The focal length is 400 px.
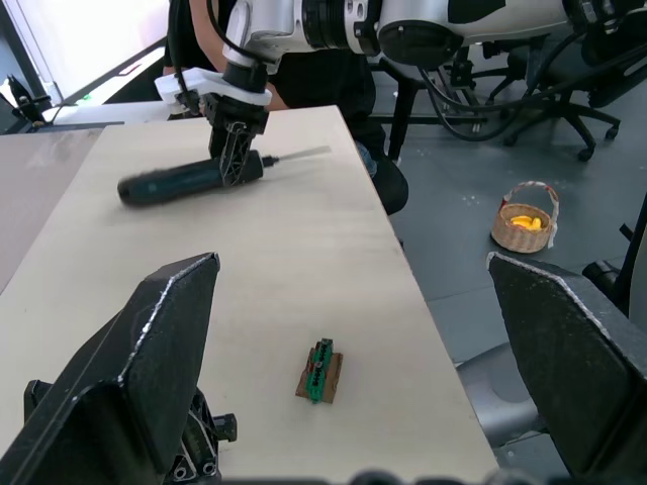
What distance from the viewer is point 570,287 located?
0.236 ft

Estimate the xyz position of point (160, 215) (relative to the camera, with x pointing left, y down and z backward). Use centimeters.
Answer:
(18.5, -2.8, -45.8)

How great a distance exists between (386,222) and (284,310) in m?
0.157

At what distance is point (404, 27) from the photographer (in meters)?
0.322

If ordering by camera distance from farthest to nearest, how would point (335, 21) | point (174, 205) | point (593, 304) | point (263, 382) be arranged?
1. point (174, 205)
2. point (335, 21)
3. point (263, 382)
4. point (593, 304)

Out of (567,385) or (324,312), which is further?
(324,312)

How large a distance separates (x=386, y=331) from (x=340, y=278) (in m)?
0.072

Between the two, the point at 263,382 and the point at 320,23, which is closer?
the point at 263,382

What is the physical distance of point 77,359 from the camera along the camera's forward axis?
0.061m

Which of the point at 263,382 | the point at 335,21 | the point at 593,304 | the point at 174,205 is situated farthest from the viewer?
the point at 174,205

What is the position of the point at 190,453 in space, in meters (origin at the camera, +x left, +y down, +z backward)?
(0.064, 0.105, -0.194)

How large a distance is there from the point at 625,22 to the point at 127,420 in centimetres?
35.6

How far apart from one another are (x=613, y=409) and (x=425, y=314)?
0.921 feet

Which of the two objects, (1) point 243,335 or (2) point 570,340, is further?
(1) point 243,335

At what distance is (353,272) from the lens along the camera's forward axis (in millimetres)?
379

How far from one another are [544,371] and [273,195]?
422mm

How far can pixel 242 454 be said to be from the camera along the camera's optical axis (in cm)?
25.7

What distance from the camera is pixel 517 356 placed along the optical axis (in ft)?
0.293

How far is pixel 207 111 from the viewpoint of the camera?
435 mm

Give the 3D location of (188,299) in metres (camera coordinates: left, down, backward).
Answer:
(0.027, 0.012, -0.081)

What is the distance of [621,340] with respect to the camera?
2.43 inches

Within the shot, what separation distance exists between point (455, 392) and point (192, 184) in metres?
0.355

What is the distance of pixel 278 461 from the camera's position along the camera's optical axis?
0.252 m
